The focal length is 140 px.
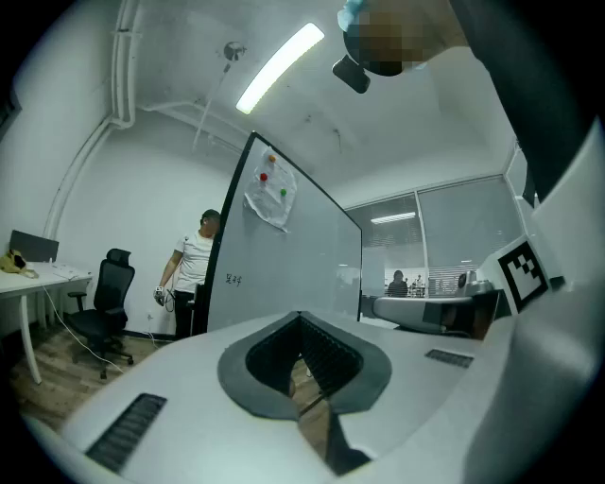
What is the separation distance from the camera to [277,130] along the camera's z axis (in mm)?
2136

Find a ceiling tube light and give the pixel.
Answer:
(279, 66)

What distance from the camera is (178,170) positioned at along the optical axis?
5.375ft

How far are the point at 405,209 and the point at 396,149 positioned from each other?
1111 mm

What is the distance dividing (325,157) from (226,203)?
286.1 cm

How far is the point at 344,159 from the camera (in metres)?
2.511

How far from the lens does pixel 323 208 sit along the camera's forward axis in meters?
0.782

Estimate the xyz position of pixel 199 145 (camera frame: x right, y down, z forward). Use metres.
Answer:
(-1.752, -1.675, 1.863)

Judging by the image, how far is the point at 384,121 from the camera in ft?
5.445

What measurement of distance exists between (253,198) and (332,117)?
2.333 metres

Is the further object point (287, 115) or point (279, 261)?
point (287, 115)

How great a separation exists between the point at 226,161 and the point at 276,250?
265.0cm

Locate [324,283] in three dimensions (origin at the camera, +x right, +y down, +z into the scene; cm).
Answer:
(12.0, 21.6, 72.9)

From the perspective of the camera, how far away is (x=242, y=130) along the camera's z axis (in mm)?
1932

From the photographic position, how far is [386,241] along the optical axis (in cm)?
172.7

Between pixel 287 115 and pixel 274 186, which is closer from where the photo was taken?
pixel 274 186

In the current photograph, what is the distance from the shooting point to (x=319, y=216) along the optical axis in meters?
0.746

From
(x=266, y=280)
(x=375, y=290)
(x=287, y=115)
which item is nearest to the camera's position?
(x=266, y=280)
